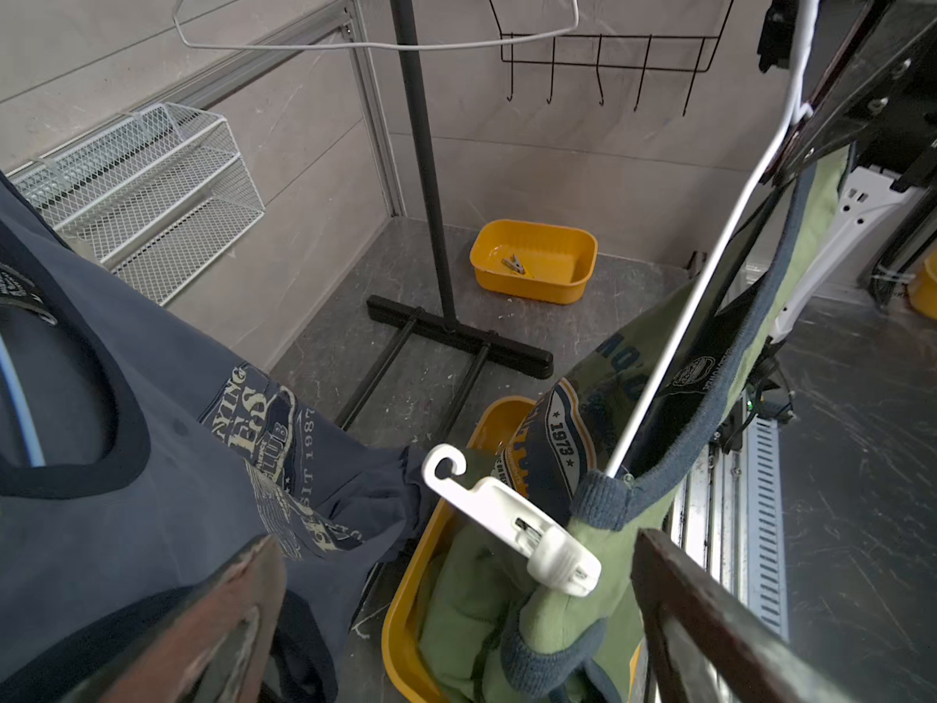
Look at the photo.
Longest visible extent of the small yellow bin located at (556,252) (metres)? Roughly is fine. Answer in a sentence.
The true length of the small yellow bin located at (556,252), not its pixel size, is 0.26 metres.
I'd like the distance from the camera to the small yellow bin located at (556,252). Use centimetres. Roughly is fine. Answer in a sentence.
Relative to the camera, the small yellow bin located at (556,252) sits at a depth of 87 centimetres.
